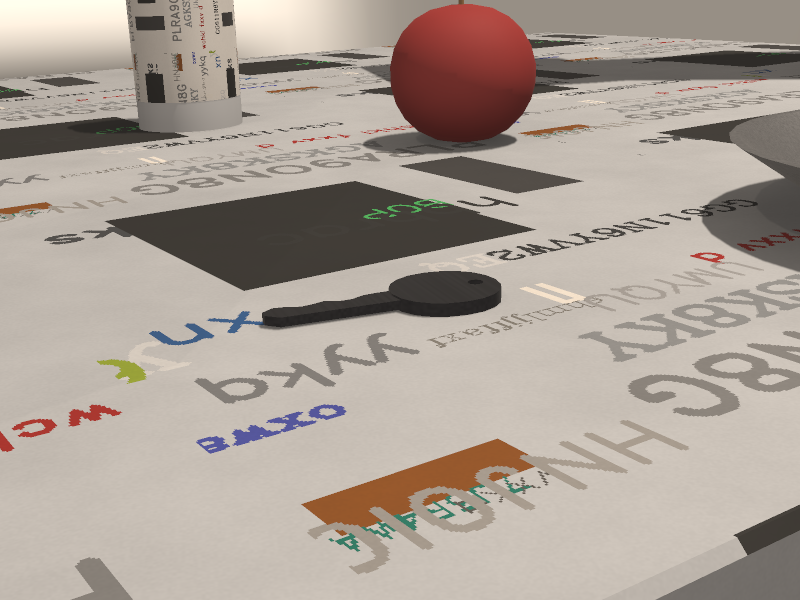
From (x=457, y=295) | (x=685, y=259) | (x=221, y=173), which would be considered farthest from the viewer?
(x=221, y=173)

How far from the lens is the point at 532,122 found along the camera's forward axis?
1.798 feet

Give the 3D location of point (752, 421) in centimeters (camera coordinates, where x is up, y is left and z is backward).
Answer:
(-2.1, -6.2, -19.2)

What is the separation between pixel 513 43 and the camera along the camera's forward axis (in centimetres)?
46.7

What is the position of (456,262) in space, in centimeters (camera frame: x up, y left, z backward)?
(1.0, -1.6, -30.0)

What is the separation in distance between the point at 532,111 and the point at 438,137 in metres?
0.118

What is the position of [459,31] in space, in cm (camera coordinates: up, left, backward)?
(11.4, -2.5, -46.1)

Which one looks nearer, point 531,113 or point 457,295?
point 457,295

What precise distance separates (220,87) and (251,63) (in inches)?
15.56

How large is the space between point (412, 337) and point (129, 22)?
376mm

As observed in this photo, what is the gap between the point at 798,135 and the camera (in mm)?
369

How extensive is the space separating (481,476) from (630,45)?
872mm

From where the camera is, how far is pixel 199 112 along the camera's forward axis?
557 millimetres

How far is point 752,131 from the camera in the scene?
35.3 cm

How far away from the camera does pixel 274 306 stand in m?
0.267

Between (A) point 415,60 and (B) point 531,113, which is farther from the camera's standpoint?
(B) point 531,113

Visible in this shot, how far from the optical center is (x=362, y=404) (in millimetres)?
206

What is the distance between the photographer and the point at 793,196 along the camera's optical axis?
36.4cm

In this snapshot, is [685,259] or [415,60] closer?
[685,259]

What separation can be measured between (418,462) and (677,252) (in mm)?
147

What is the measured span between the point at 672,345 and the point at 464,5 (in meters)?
0.284

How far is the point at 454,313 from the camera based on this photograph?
25.4cm

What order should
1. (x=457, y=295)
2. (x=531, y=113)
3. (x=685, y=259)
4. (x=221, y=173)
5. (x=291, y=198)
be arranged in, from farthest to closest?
(x=531, y=113) → (x=221, y=173) → (x=291, y=198) → (x=685, y=259) → (x=457, y=295)
